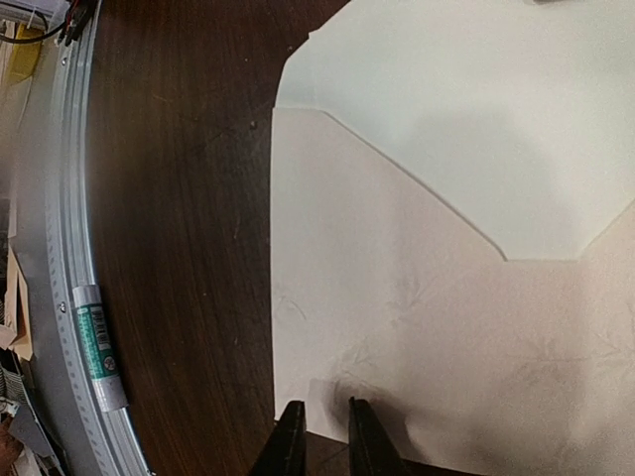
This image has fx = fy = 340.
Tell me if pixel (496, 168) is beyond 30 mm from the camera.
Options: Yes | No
Yes
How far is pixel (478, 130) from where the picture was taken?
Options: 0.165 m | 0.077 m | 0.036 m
0.077 m
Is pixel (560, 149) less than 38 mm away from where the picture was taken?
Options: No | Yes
No
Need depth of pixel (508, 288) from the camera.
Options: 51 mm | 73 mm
73 mm
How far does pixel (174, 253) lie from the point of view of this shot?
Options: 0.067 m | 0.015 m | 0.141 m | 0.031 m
0.141 m
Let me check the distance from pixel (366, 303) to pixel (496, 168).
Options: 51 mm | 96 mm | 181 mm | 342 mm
51 mm
